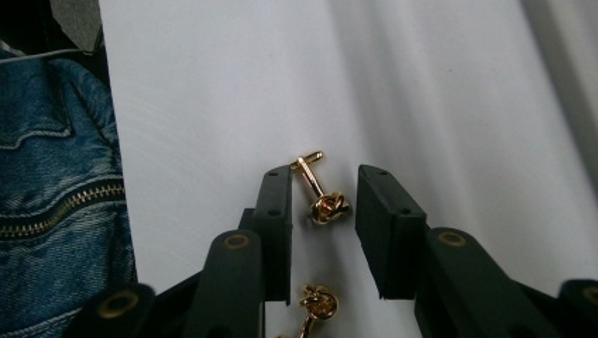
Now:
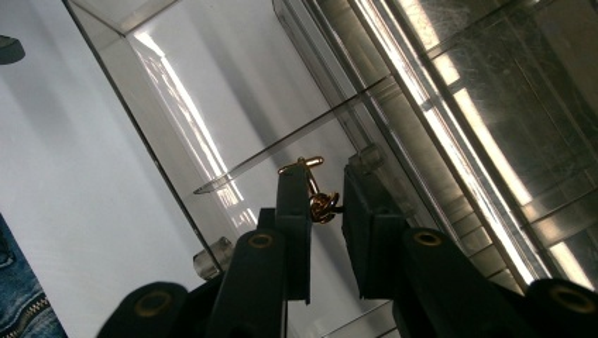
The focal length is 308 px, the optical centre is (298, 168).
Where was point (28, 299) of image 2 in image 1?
[79, 182]
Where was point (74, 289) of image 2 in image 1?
[167, 172]
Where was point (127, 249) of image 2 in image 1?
[271, 135]
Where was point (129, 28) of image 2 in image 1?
out of view
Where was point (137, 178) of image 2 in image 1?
[320, 34]
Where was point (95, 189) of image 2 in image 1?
[251, 33]
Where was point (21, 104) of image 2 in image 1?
out of view
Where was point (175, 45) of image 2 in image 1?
out of view
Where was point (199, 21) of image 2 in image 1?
out of view
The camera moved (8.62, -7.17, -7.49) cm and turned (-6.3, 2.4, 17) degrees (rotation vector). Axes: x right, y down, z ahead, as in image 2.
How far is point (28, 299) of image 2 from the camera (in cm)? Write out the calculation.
Same point in image 1: (79, 182)
Lens distortion: small
Without the rotation = (79, 182) rotated by (6.3, -2.4, -17) degrees = (71, 215)
Shift in y = 215 - 299 = -84 px
Pixels from centre = 215 - 168 = 47 px
Depth = (focal length * move down - pixels from centre * move ahead) / shift = (308 * (-7.17) - 47 * (-7.49)) / (-84) = (-2208.36 - (-352.03)) / (-84) = -1856.33 / (-84) = 22.1 cm
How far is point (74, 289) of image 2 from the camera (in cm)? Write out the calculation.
Same point in image 1: (167, 172)
Lens distortion: small
Without the rotation = (167, 172) rotated by (6.3, -2.4, -17) degrees = (154, 179)
Shift in y = 179 - 289 = -110 px
Pixels from centre = 179 - 168 = 11 px
Depth = (focal length * move down - pixels from centre * move ahead) / shift = (308 * (-7.17) - 11 * (-7.49)) / (-110) = (-2208.36 - (-82.39)) / (-110) = -2125.97 / (-110) = 19.3 cm
